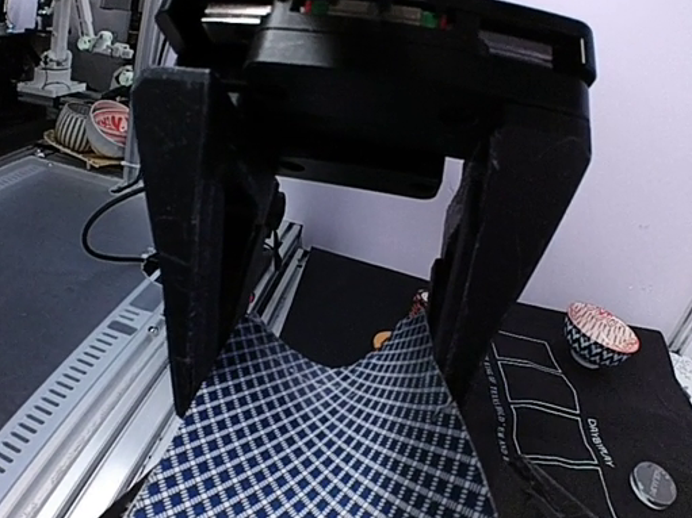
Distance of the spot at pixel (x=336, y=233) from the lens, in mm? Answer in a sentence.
Measured from the camera, the spot at pixel (x=336, y=233) is 721 mm away.
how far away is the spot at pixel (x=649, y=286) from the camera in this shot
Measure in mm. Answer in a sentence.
The estimated depth of the spot at pixel (x=649, y=286) from the camera is 684 mm.
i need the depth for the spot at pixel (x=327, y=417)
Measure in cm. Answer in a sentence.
The depth of the spot at pixel (x=327, y=417) is 9.3 cm.
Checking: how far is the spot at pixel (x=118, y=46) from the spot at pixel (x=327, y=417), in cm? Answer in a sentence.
The 3D distance between the spot at pixel (x=118, y=46) and the spot at pixel (x=327, y=417) comes to 120.3 cm.
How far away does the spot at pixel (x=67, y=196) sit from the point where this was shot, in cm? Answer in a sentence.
The distance between the lens and the spot at pixel (x=67, y=196) is 60.9 cm.
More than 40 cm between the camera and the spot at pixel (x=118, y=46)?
Yep.
